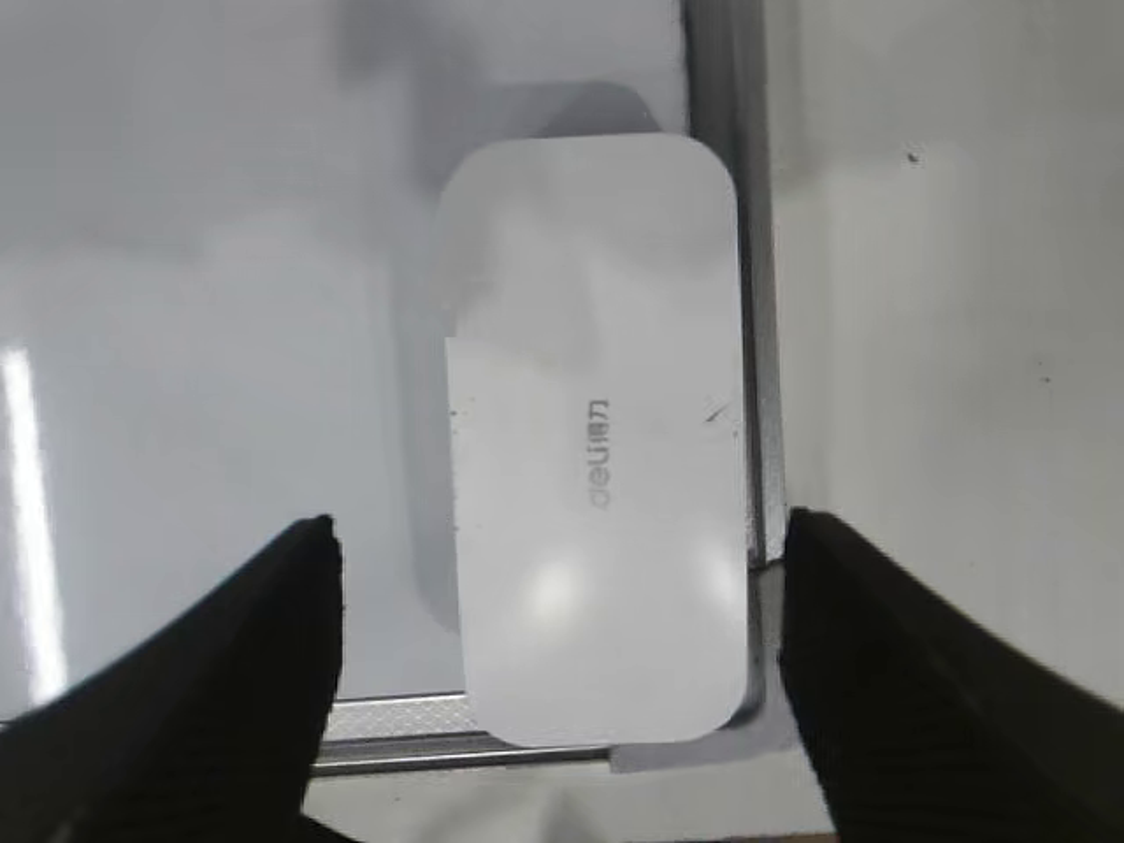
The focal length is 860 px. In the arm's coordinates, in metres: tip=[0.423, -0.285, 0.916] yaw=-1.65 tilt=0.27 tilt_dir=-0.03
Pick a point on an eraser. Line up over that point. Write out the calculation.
Eraser: at (596, 441)
Spot straight below the gripper: (556, 470)
Gap right in the image ≈ 0.009 m
Gap up in the image ≈ 0.006 m
Image right, in the arm's axes = (cos(yaw), sin(yaw)) = (cos(-1.65), sin(-1.65)) = (-0.079, -0.997)
Image up, in the arm's axes = (-sin(yaw), cos(yaw)) = (0.997, -0.079)
Move = gap right × image right + gap up × image up = 0.009 × (-0.079, -0.997) + 0.006 × (0.997, -0.079) = (0.005, -0.009) m
Target = tip + move = (0.423, -0.285) + (0.005, -0.009) = (0.428, -0.294) m
Length of the move = √(0.005² + (-0.009)²) = 0.010 m
Already lined up (within 0.02 m)? 0.010 < 0.02, so yes
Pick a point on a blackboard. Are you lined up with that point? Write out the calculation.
Blackboard: at (213, 352)
Spot straight below the gripper: (556, 470)
Gap right in the image ≈ -0.083 m
Gap up in the image ≈ 0.021 m
Image right, in the arm's axes = (cos(yaw), sin(yaw)) = (cos(-1.65), sin(-1.65)) = (-0.079, -0.997)
Image up, in the arm's axes = (-sin(yaw), cos(yaw)) = (0.997, -0.079)
Move = gap right × image right + gap up × image up = -0.083 × (-0.079, -0.997) + 0.021 × (0.997, -0.079) = (0.027, 0.081) m
Target = tip + move = (0.423, -0.285) + (0.027, 0.081) = (0.450, -0.204) m
Length of the move = √(0.027² + 0.081²) = 0.085 m
Lined up (within 0.02 m)? 0.085 ≥ 0.02, so no
